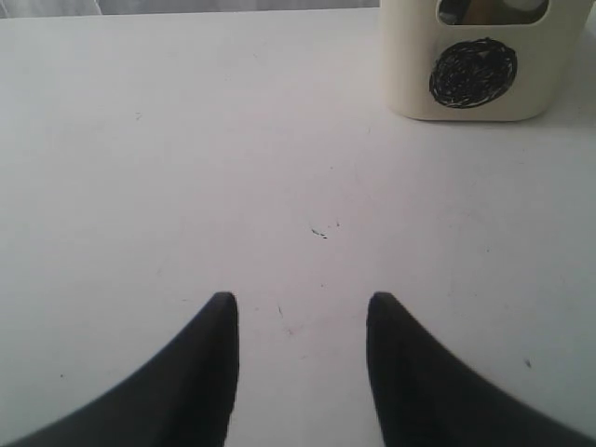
What is the distance between the camera and the spot at (422, 70) in cm? Roughly is fine. Write numbers in words. -> thirty-eight centimetres
What's the camera depth reading for the spot at (505, 45) in cm? Roughly is fine. Write numbers in words. -> thirty-five centimetres
From where the camera sits, does the spot at (59, 33) lie nearer than the spot at (323, 376)? (yes/no) -> no
Tell me the distance from the viewpoint to the spot at (372, 64). (in cm) Roughly is fine. Write numbers in words. -> fifty-two centimetres
In terms of depth, which comes first from the camera: the spot at (379, 238) or the spot at (466, 144)? -> the spot at (379, 238)
The spot at (372, 64) from the spot at (323, 376), distance in cm? Roughly is fine. Write numbers in words. -> thirty-eight centimetres
